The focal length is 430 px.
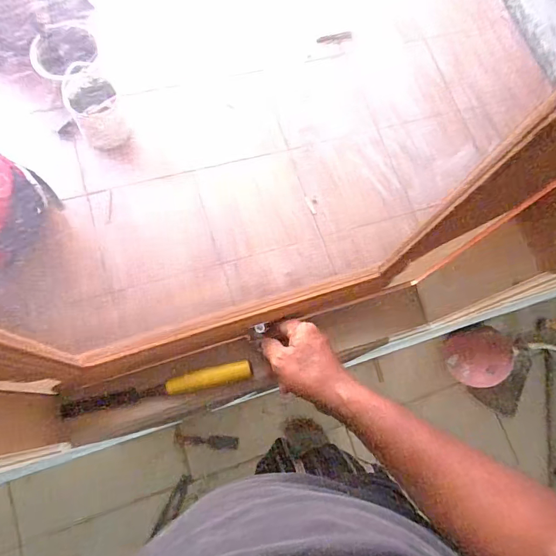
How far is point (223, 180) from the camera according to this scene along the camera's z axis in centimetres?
168.6

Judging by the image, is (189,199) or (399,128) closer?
(189,199)

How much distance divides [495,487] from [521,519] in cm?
3.0

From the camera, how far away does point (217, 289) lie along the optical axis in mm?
1521

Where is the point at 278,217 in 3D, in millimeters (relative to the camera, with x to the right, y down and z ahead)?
(0, -233, 1677)

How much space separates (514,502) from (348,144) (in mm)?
1578

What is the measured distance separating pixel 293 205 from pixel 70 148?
85.4 cm

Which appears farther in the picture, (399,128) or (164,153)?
(399,128)

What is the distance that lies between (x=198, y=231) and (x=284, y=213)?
336 millimetres

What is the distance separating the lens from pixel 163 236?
5.310 feet

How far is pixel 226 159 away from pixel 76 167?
1.859 feet

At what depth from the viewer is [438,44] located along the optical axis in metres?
2.088

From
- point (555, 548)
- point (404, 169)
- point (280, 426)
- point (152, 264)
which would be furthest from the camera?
point (404, 169)

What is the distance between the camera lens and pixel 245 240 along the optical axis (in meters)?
1.620

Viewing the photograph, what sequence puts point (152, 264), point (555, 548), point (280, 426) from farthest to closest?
point (152, 264), point (280, 426), point (555, 548)

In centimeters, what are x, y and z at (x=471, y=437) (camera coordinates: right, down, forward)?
(63.4, 52.3, 140.3)

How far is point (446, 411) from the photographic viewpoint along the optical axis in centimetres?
141.1

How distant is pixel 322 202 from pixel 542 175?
1.095 metres

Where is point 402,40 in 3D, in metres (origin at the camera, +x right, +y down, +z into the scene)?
(0.591, -1.126, 2.089)

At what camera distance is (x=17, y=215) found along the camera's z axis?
53.13 inches

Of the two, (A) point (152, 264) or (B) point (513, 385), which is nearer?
(B) point (513, 385)

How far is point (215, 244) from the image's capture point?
1.622 metres

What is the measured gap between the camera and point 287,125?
1.735 metres
